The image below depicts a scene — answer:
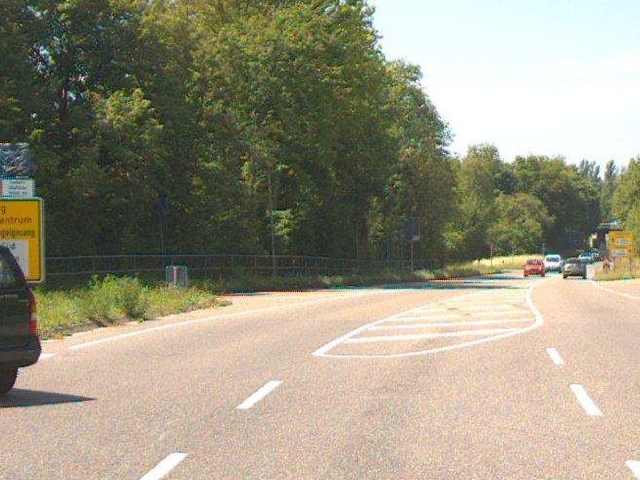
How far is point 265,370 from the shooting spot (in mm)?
18383

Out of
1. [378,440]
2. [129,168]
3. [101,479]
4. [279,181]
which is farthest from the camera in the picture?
[279,181]

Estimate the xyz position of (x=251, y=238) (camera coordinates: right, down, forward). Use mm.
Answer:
(-3004, -61, 70229)

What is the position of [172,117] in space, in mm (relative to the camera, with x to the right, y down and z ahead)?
(-5524, -4435, 60763)

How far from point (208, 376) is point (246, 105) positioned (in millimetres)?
56058

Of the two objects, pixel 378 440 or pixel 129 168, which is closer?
pixel 378 440

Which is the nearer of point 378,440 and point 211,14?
point 378,440

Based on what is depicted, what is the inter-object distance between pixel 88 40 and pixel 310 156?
55.1ft

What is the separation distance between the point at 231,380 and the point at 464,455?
6.15 m

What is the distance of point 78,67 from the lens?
59701 mm

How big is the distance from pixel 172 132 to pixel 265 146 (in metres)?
8.63

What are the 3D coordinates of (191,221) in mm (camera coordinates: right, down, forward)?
(-5126, -689, 64439)

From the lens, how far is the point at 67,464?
10.8 metres

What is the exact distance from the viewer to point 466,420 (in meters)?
13.4

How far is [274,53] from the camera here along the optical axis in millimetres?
69265

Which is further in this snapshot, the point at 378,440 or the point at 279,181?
the point at 279,181

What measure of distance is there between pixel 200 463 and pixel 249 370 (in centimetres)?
776

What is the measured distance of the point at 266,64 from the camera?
69552 millimetres

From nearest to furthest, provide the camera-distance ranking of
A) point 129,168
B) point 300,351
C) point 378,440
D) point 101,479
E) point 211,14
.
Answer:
point 101,479 < point 378,440 < point 300,351 < point 129,168 < point 211,14

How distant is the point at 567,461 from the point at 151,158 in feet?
156

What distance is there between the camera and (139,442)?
11812 mm

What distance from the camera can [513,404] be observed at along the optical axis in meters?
14.6

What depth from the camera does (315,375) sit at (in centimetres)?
1777
